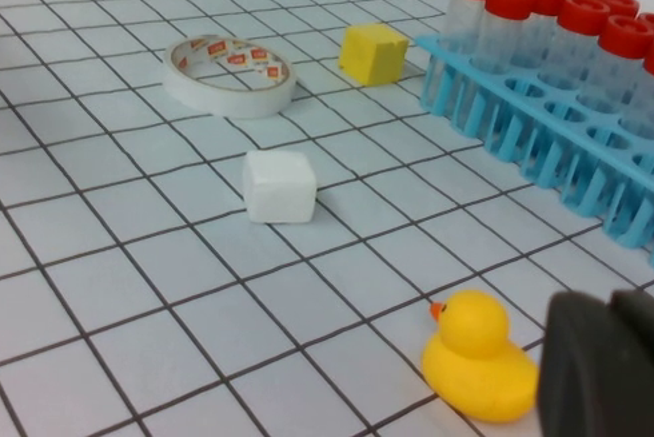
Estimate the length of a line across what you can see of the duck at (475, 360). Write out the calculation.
Physical size ~ 3.8 cm
Endpoints: (430, 385), (511, 341)
Size in pixels = sqrt((511 - 430)**2 + (385 - 341)**2) = 92 px
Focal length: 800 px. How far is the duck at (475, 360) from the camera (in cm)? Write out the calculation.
Depth = focal length * physical size / size in pixels = 800 * 3.8 / 92 = 33.0 cm
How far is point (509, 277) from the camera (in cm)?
41.6
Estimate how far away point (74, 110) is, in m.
0.503
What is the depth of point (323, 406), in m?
0.325
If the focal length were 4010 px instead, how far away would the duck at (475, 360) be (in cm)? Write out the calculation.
Depth = focal length * physical size / size in pixels = 4010 * 3.8 / 92 = 165.6 cm
